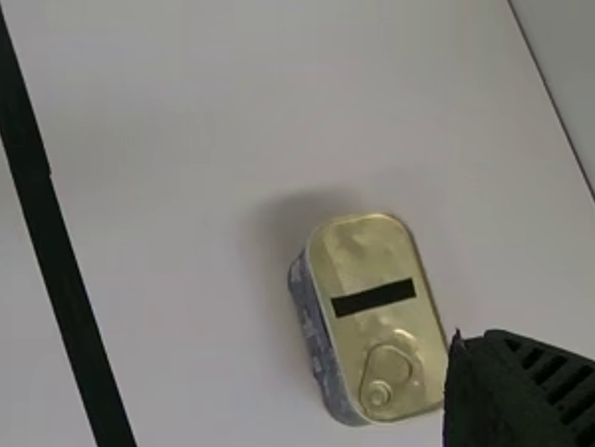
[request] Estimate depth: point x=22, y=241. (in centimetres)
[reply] 38.3 centimetres
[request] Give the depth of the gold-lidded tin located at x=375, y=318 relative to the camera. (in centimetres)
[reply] 37.1 centimetres
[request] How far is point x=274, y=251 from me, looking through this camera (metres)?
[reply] 0.417 metres
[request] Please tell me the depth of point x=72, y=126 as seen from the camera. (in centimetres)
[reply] 41.0 centimetres
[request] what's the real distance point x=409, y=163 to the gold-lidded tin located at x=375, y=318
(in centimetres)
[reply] 11.9 centimetres
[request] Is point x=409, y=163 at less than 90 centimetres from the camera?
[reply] yes
